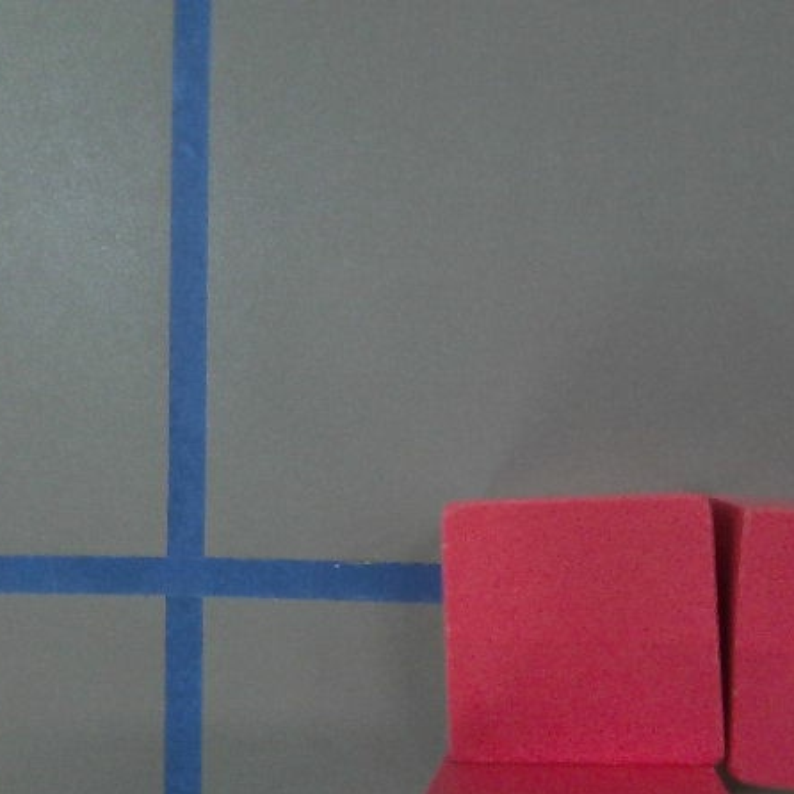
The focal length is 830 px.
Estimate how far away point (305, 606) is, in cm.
21.0
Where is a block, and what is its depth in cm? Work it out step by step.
Pixel: (579, 600)
Edge pixels: (447, 638), (717, 628)
Span in the image = √((717 - 447)² + (638 - 628)²) = 270 px
Real span ≈ 5.0 cm
Distance from the camera = focal length · real span / span in the image = 830 · 5.0 / 270 = 15.4 cm
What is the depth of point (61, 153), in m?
0.219
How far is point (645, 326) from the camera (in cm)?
20.2
